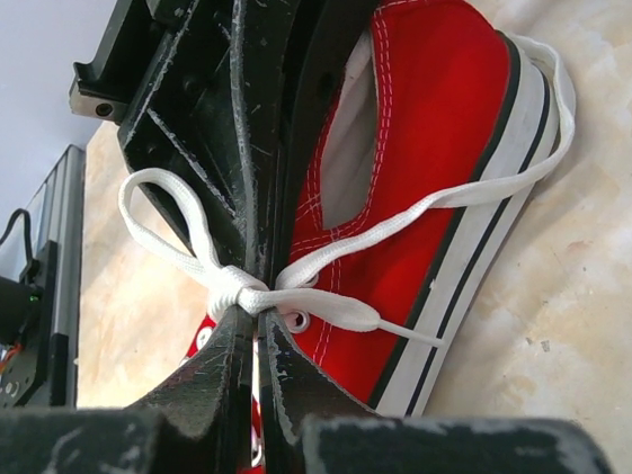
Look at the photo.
Q: Depth check: which is nearer the camera, the spot at pixel (56, 239) or the spot at pixel (168, 163)?
A: the spot at pixel (168, 163)
Q: Depth-wise, the spot at pixel (224, 36) or the spot at pixel (74, 191): which comes first?
A: the spot at pixel (224, 36)
Q: Is it the case that the spot at pixel (107, 396) lies farther from the camera than the spot at pixel (544, 181)? Yes or no?
A: yes
Q: If you measured straight from the spot at pixel (224, 37) to the spot at pixel (56, 239) with a ruler, what would you get? Give it in millimeters.
A: 462 mm
Q: Estimate depth: the spot at pixel (224, 37). Give it in millimeters.
A: 155 mm
